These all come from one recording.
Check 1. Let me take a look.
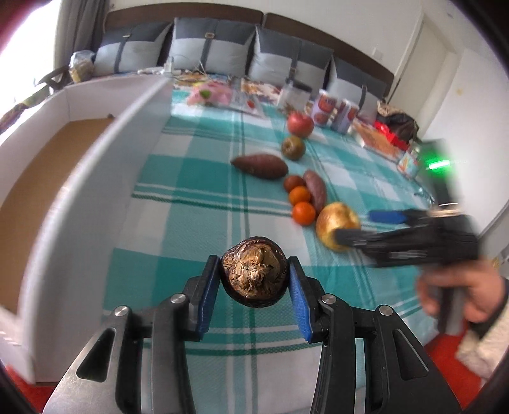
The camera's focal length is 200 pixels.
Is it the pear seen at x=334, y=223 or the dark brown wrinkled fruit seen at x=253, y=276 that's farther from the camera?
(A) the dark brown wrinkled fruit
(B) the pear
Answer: (B)
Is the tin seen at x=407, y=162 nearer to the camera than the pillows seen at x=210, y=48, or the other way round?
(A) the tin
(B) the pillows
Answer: (A)
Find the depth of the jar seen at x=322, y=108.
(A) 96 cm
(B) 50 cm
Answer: (B)
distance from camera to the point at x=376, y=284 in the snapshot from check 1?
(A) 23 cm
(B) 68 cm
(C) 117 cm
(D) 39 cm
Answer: (A)
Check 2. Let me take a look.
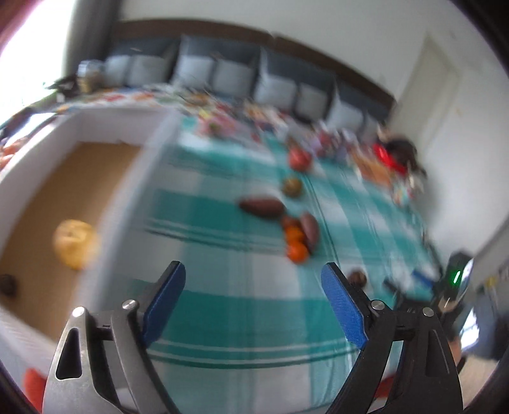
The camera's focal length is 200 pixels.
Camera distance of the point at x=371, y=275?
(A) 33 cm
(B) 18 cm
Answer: (A)
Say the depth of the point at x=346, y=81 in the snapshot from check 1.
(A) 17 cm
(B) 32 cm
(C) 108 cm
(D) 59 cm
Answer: (C)
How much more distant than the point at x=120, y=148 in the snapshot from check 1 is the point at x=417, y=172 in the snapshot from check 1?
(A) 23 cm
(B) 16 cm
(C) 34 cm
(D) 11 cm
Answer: (C)
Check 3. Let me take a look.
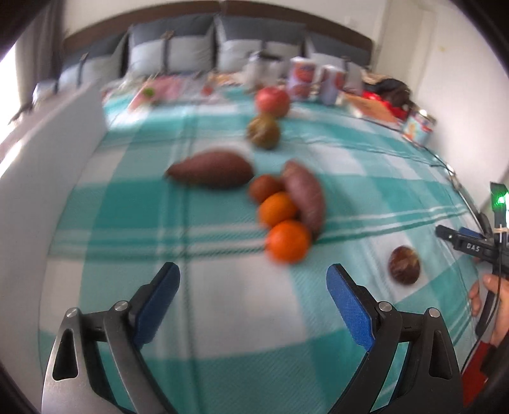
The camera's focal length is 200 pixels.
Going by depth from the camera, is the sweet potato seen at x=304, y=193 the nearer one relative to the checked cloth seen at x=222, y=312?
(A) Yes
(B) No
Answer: (B)
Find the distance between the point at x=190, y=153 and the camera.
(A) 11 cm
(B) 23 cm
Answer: (B)
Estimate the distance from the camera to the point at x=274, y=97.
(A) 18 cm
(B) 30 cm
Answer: (B)
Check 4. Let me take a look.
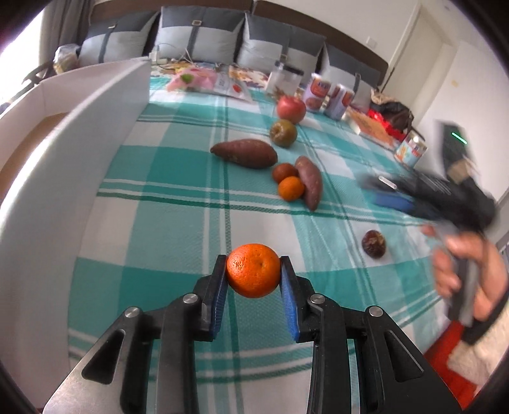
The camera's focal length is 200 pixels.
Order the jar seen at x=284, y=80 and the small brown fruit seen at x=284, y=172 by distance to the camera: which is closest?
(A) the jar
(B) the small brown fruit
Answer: (B)
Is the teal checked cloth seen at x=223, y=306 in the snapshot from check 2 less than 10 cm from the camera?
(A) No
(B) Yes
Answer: (A)
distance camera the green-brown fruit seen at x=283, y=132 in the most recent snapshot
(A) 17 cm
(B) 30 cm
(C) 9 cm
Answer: (B)
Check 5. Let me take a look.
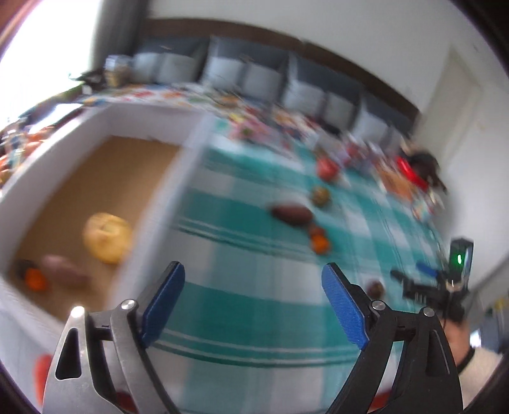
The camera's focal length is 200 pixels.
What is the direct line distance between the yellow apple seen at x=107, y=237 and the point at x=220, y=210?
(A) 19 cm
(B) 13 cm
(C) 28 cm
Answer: (A)
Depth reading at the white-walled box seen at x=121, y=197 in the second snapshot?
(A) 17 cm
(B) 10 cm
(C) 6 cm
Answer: (A)
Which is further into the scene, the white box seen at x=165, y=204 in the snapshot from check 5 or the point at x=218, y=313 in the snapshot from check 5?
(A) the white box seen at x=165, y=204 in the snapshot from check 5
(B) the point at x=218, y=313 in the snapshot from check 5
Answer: (B)
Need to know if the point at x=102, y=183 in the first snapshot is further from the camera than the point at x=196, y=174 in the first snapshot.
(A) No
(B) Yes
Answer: (A)
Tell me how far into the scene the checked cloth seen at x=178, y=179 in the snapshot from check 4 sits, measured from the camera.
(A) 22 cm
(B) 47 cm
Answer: (A)
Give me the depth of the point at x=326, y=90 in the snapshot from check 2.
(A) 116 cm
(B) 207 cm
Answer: (A)
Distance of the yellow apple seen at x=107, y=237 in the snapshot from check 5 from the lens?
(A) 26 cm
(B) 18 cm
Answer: (B)
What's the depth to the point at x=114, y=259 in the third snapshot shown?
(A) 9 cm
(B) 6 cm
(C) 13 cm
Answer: (C)
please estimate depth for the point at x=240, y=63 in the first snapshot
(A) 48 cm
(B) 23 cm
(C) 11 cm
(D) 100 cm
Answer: (D)
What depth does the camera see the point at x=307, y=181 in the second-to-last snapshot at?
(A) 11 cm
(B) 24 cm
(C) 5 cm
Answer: (B)
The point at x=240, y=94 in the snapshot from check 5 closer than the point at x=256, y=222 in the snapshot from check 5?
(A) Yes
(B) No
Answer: (B)
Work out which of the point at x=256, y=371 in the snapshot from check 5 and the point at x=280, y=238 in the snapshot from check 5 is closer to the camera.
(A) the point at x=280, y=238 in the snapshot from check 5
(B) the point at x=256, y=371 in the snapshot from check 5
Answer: (B)
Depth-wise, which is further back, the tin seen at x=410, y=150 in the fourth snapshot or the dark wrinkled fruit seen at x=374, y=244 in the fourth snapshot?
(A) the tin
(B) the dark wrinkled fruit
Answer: (A)
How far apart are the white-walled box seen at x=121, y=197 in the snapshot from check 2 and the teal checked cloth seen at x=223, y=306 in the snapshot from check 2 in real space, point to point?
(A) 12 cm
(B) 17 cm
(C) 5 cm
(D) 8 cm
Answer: (B)
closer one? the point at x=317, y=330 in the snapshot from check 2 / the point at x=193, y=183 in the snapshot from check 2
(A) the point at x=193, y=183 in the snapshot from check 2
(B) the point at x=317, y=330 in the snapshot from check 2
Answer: (B)
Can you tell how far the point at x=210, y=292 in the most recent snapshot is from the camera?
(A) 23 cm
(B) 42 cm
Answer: (A)
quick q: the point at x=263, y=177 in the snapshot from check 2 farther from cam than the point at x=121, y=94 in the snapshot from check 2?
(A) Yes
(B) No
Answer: (B)
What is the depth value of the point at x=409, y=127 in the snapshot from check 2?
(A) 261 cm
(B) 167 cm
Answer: (B)
